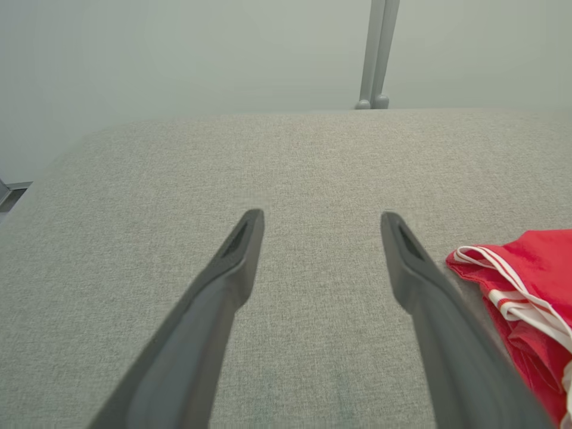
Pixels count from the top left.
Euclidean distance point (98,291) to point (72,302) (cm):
1.9
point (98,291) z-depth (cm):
23.9
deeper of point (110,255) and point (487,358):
point (110,255)
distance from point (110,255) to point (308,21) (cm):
56.1
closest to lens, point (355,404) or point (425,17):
point (355,404)
